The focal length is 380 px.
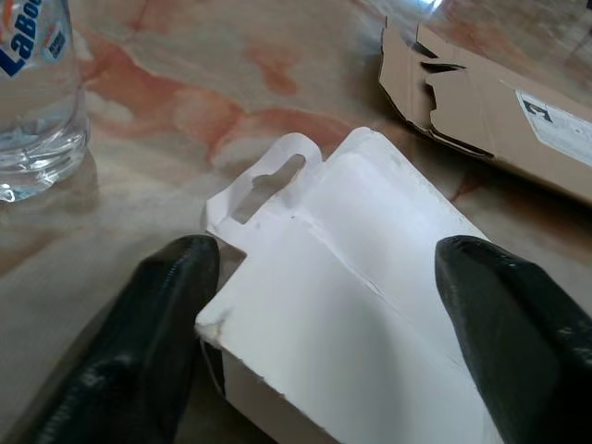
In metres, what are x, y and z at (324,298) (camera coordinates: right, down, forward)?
(0.007, 0.022, 0.104)

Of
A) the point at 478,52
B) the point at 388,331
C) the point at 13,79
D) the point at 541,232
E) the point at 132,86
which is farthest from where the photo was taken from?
the point at 478,52

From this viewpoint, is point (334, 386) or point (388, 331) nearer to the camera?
point (334, 386)

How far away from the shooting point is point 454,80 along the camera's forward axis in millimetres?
249

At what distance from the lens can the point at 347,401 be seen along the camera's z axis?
0.289 ft

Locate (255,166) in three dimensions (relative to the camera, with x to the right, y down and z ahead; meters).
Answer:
(-0.016, -0.019, 0.135)

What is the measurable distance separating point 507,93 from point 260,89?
179 millimetres

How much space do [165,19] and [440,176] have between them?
0.171 m

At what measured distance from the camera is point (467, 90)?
0.240m

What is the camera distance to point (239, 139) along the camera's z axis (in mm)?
164

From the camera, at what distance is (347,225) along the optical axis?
0.129 m

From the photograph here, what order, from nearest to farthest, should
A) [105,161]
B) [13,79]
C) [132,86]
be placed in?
[13,79] → [105,161] → [132,86]

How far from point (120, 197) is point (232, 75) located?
9.6 centimetres

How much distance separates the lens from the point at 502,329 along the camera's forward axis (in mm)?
70

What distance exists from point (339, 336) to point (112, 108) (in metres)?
0.127

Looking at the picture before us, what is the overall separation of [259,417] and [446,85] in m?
0.229

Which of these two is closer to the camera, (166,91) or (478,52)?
(166,91)

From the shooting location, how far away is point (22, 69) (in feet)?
0.287

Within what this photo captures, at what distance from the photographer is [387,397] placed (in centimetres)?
9.4

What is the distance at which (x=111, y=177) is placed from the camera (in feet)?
0.431

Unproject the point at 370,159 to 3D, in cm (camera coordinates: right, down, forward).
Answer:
(2.9, -2.4, 15.5)

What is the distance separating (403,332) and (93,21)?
19.9 centimetres

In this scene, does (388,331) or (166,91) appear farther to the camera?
(166,91)
